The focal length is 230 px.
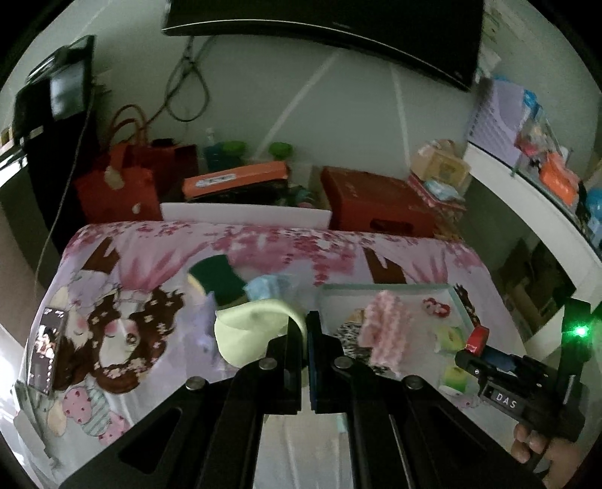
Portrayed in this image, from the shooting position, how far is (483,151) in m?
0.58

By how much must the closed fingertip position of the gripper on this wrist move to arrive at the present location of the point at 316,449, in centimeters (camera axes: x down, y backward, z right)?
(19.4, -7.7, 2.0)

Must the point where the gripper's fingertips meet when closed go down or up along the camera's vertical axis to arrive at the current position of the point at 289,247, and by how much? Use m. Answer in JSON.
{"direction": "up", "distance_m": 0.057}

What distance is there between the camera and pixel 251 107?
1.953 ft

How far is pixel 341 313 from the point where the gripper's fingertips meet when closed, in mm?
248

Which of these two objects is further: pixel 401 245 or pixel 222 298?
pixel 401 245

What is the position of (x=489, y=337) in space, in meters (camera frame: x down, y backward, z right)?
(0.168, -0.349, 0.405)

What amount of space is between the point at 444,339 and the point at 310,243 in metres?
0.33

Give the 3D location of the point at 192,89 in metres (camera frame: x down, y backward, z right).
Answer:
(-0.523, -0.516, -0.333)

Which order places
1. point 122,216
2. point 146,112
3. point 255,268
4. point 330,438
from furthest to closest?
point 146,112
point 122,216
point 255,268
point 330,438

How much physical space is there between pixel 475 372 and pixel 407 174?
0.82 m

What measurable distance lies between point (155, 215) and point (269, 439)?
528 mm

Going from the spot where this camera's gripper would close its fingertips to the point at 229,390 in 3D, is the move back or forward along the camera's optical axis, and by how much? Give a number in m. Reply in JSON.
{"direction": "back", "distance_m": 0.068}

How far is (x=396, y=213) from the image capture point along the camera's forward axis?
1.999 feet

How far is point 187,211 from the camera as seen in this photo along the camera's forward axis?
1.580 ft

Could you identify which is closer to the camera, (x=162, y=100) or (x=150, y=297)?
(x=150, y=297)

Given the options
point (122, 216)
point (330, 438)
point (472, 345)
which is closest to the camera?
point (472, 345)

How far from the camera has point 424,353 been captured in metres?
0.32

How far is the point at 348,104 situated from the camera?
2.018 feet

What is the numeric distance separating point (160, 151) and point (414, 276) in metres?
0.68

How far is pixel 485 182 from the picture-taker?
0.59 m

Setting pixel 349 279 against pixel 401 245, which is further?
pixel 401 245

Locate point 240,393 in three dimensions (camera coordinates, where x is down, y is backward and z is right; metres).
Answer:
(0.042, -0.061, -0.018)

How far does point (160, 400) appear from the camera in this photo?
0.698 ft

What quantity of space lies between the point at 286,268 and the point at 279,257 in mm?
31

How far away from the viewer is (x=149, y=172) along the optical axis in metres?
0.41

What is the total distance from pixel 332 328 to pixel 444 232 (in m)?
0.62
